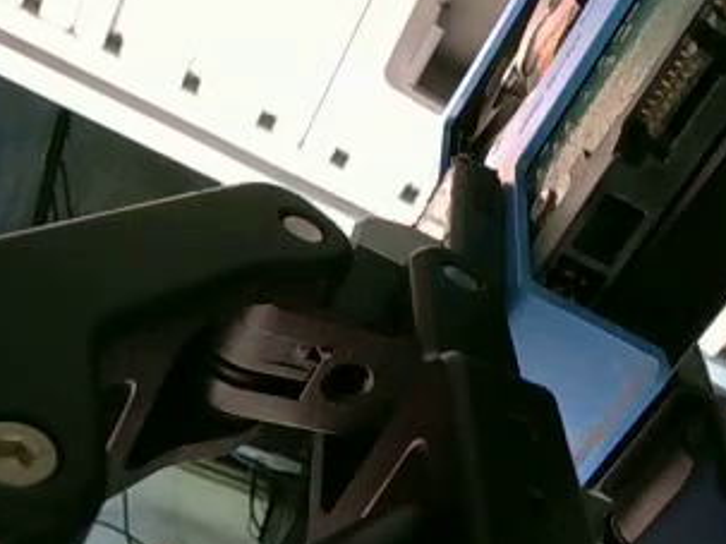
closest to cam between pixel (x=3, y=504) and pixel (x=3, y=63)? Pixel (x=3, y=504).
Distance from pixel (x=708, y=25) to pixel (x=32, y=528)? 9.5 centimetres.
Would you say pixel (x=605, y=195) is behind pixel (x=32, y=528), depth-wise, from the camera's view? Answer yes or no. Yes.
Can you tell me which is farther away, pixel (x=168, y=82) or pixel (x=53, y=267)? Pixel (x=168, y=82).
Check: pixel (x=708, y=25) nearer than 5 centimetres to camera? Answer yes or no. No.
